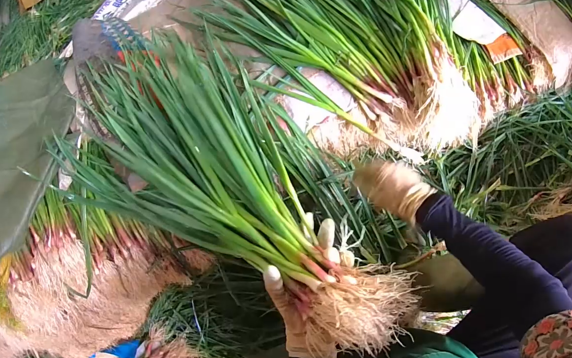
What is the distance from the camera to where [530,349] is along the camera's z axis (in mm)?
182

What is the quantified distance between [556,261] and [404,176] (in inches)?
10.24

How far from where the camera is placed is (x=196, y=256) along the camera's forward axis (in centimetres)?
53.8

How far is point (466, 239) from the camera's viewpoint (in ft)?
1.088

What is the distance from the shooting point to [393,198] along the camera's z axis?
411mm

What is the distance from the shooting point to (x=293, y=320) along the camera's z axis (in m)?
0.371

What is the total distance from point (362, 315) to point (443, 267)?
24.8 centimetres

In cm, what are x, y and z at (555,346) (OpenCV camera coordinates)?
(22.3, 14.9, 15.3)

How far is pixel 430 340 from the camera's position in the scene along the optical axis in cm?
37.4

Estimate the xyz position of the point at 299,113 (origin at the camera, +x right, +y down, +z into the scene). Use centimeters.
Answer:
(2.2, -11.9, 54.4)

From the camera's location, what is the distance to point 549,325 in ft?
0.583

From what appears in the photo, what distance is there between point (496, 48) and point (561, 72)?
0.242 meters

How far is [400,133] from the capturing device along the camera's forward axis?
57.1 cm

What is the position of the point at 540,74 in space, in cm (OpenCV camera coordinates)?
(70.3, -32.7, 60.3)

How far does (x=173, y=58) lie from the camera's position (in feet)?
1.820
